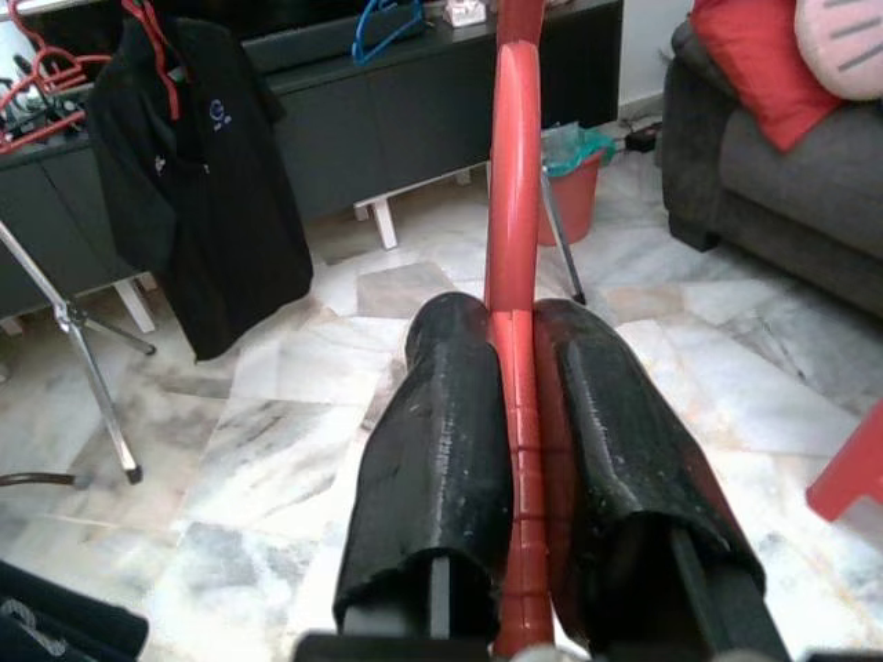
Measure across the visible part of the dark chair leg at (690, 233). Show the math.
Actual span ≈ 12.0 cm
Endpoints: (669, 221), (713, 246)
Span in the image = sqrt((713 - 669)^2 + (246 - 221)^2) = 51 px
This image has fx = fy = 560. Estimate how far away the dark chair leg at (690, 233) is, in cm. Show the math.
Distance from the camera = focal length * actual span / span in the image = 560 * 12.0 / 51 = 131.8 cm
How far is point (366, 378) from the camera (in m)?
1.222
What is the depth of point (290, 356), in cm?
131.8
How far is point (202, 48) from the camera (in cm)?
97.2
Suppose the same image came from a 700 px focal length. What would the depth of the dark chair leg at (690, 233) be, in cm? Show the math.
Distance from the camera = focal length * actual span / span in the image = 700 * 12.0 / 51 = 164.7 cm
